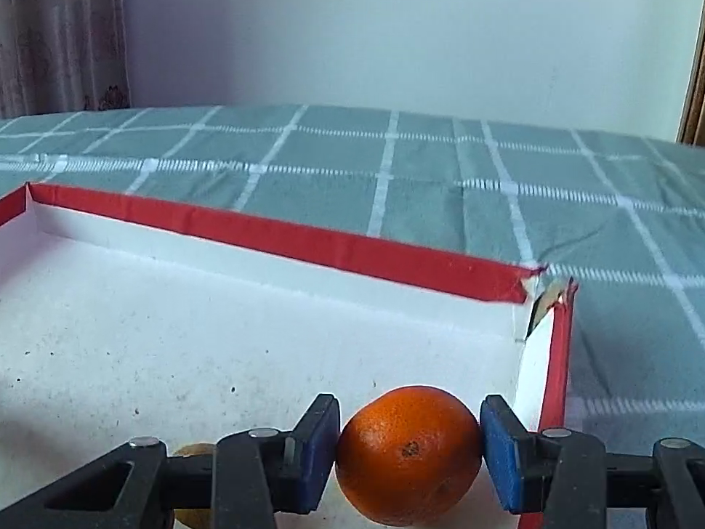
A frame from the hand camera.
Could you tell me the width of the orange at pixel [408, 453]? 3.8 cm.
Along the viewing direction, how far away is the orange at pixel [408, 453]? 12.2 cm.
